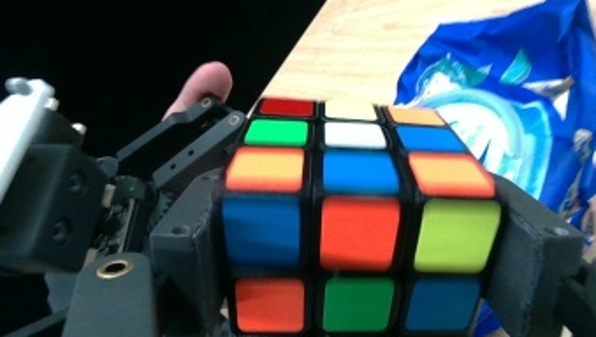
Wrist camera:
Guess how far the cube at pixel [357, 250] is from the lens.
Roughly 79 millimetres.
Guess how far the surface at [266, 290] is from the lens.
Roughly 84 millimetres.
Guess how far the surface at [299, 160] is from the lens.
Roughly 85 millimetres.
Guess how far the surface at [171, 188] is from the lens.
Roughly 164 millimetres.
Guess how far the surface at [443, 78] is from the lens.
Roughly 236 millimetres.
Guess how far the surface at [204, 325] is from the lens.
Roughly 73 millimetres.
